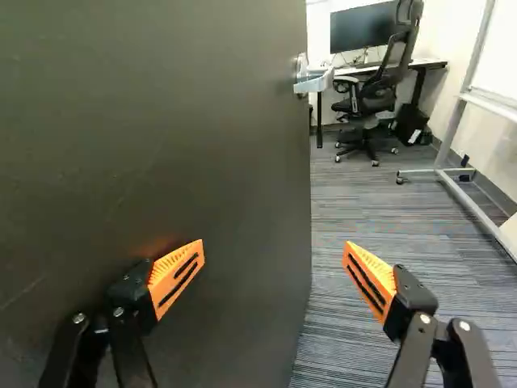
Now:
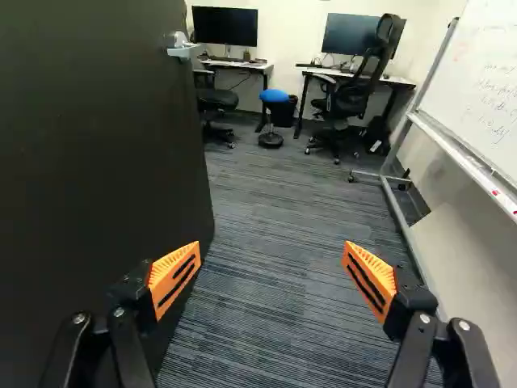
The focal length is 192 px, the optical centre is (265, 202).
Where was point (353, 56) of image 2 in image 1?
[366, 49]
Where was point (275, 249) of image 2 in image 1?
[340, 287]
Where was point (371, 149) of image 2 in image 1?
[410, 141]
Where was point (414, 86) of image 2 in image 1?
[446, 63]
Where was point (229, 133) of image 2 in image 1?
hidden
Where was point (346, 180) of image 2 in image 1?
[395, 183]
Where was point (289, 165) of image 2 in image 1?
[323, 178]
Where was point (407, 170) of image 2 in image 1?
[465, 156]
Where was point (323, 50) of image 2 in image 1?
[332, 51]
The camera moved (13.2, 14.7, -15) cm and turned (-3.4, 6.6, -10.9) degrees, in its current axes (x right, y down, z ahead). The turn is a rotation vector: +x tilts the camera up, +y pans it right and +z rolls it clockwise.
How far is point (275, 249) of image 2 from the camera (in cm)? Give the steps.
Same point in image 1: (340, 287)
Lens distortion: small
Corrected for the turn = (340, 287) rotated by (3.4, -6.6, 10.9) degrees = (299, 281)
Disparity in y = 281 − 249 = 32 px
Pixels from centre = 281 − 202 = 79 px
Depth = (focal length × move down − pixels from centre × move ahead) / disparity = (192 × 14.7 − 79 × (-15)) / 32 = (2822.4 − (-1185)) / 32 = 4007.4 / 32 = 125.2 cm
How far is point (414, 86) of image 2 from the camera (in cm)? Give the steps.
Same point in image 1: (446, 63)
Lens distortion: too large to triangulate
Depth ≈ 206.4 cm
